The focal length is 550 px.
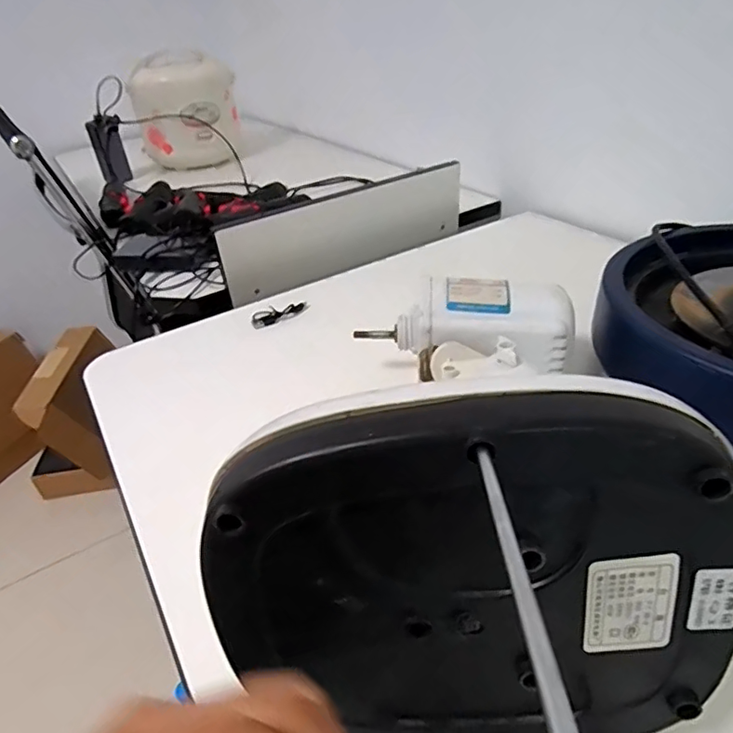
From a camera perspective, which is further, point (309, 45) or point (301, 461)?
point (309, 45)

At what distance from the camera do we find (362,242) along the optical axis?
82.5cm

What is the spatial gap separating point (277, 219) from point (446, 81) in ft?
3.451

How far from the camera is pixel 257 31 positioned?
4.018 ft

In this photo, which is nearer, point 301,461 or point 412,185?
point 301,461

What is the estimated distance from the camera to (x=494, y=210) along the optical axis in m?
0.940

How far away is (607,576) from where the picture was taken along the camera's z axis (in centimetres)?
21.6

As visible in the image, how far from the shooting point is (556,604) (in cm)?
22.3

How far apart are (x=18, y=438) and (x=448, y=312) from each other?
4.818ft

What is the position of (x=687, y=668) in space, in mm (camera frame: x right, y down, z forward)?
(140, 132, 238)

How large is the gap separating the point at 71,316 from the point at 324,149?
1095 millimetres

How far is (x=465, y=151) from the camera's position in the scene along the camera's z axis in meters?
1.665

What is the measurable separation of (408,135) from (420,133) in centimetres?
3.7

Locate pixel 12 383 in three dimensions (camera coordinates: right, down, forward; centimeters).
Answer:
(-96.5, 4.7, 148.7)

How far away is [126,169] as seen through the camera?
1189 millimetres

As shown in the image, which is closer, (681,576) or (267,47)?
(681,576)

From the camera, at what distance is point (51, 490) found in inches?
56.48

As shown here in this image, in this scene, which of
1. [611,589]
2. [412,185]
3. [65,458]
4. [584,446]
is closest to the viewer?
[584,446]

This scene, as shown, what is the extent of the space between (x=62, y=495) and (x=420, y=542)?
1.508 m

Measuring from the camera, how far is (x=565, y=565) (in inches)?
8.39

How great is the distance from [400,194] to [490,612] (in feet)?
2.198

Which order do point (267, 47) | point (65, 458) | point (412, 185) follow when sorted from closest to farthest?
point (412, 185)
point (267, 47)
point (65, 458)

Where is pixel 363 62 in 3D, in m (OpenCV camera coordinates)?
(-0.009, -0.795, 1.427)
